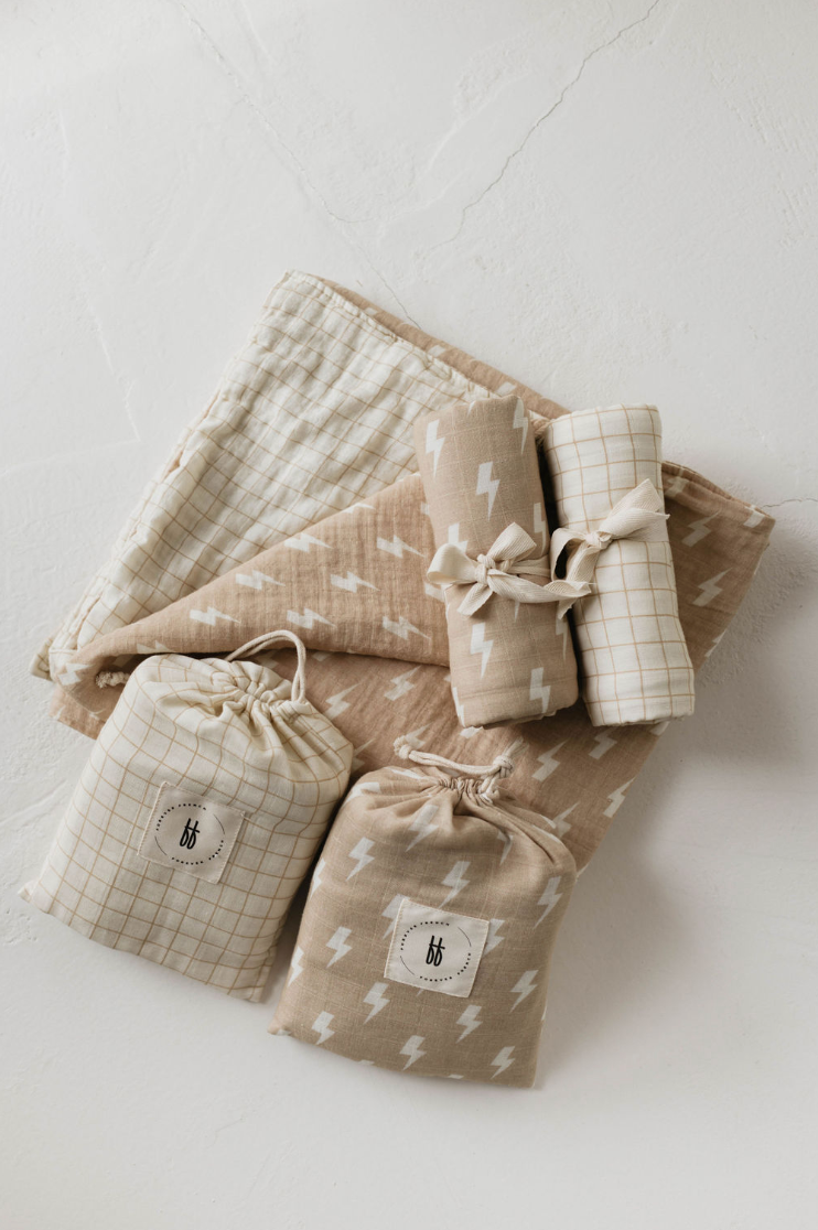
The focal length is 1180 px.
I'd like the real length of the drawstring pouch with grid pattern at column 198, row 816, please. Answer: approximately 222 millimetres
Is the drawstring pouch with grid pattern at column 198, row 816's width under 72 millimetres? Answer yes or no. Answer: no
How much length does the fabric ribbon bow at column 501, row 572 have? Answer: approximately 95 millimetres
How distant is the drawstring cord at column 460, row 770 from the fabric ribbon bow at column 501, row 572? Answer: approximately 141 millimetres
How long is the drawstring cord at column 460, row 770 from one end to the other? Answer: approximately 74 millimetres
